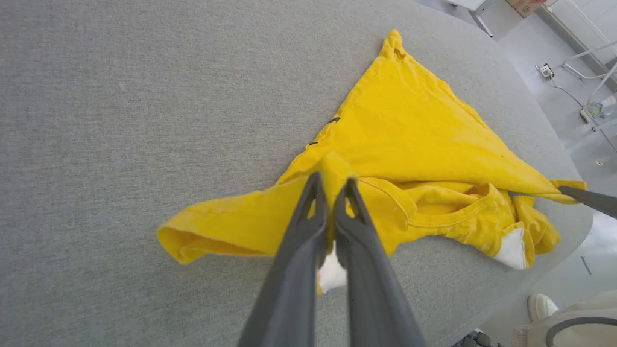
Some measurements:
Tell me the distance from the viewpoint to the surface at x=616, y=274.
113.1 centimeters
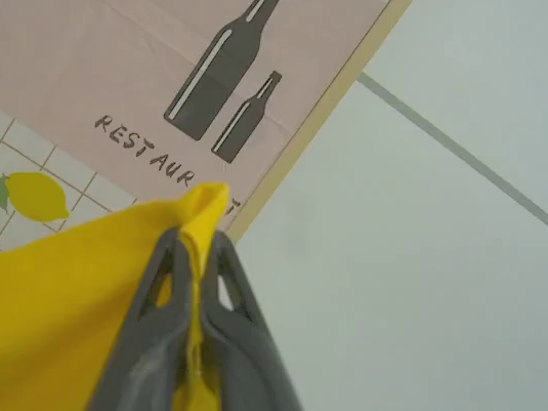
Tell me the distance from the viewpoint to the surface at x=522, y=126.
76.3 centimeters
